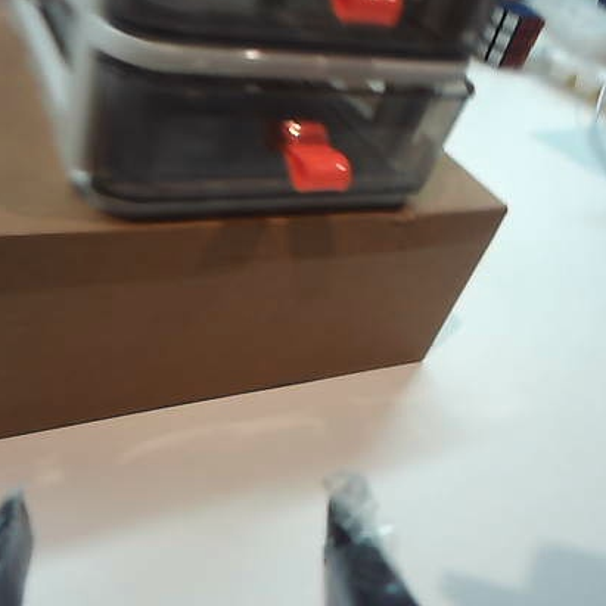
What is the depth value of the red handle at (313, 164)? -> Approximately 220mm.
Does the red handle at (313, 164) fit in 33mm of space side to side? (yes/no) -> yes
